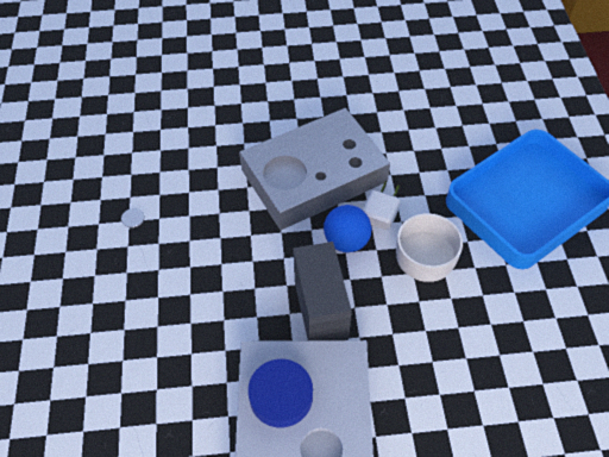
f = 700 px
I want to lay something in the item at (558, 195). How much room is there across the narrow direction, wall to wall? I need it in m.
0.098 m.
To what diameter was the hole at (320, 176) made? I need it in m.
0.010 m.
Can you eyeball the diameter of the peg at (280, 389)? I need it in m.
0.049 m.
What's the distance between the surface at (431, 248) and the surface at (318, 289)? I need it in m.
0.136 m.
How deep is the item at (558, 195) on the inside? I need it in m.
0.017 m.
